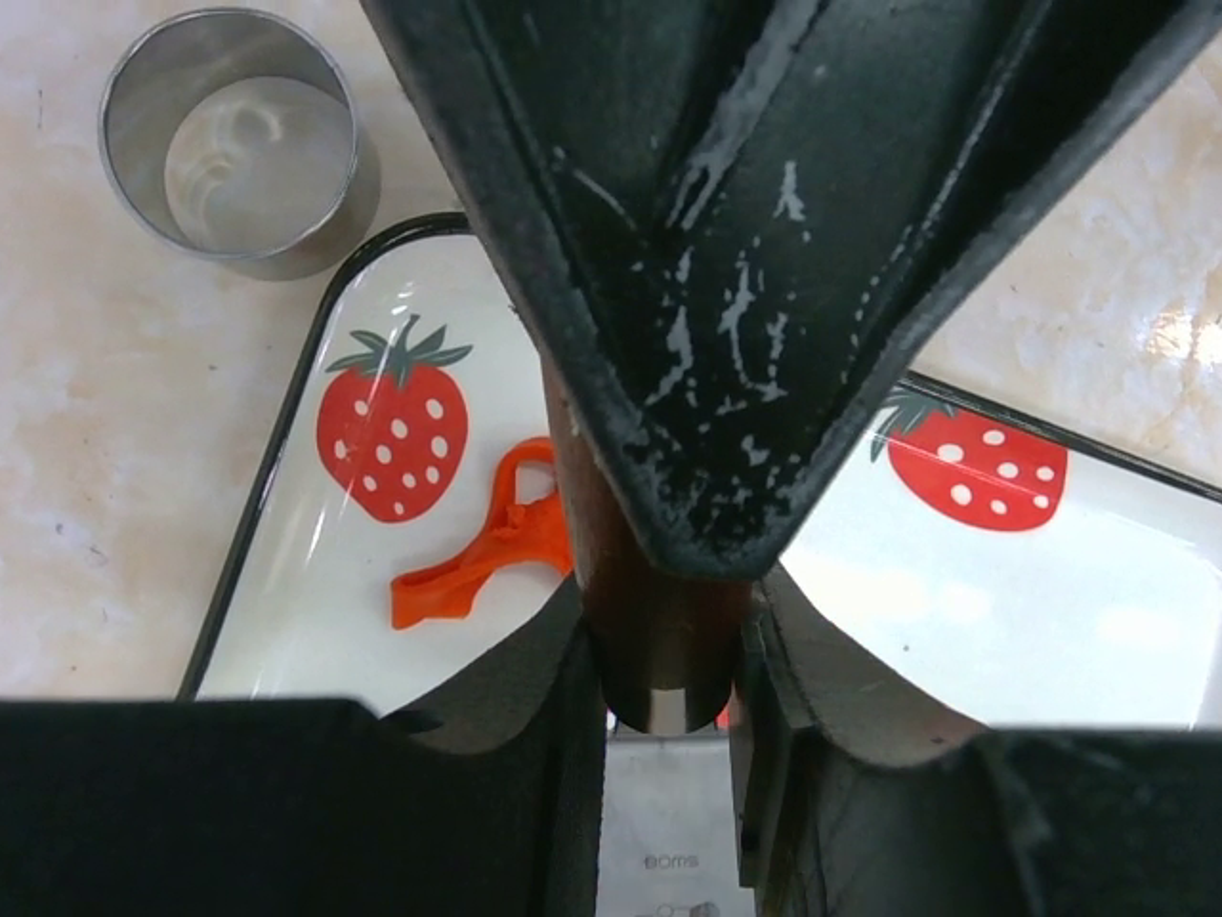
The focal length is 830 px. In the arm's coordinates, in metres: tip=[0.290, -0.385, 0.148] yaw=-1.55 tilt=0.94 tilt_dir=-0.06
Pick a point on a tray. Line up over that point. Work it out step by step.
Tray: at (1093, 610)
Where the gripper would land: (682, 565)
Offset right in the image: about 0.164 m
Offset up in the image: about -0.025 m
Image right, in the arm's axes = (cos(yaw), sin(yaw)) = (cos(-1.55), sin(-1.55)) = (0.021, -1.000)
Image up, in the arm's axes = (-sin(yaw), cos(yaw)) = (1.000, 0.021)
Move = offset right * image right + offset up * image up = 0.164 * (0.021, -1.000) + (-0.025) * (1.000, 0.021) = (-0.022, -0.165) m
Goal = tip + move = (0.290, -0.385) + (-0.022, -0.165) = (0.268, -0.550) m
Length of the move = sqrt((-0.022)^2 + (-0.165)^2) = 0.166 m
Lined up already (within 0.02 m)? 0.166 >= 0.02, so no
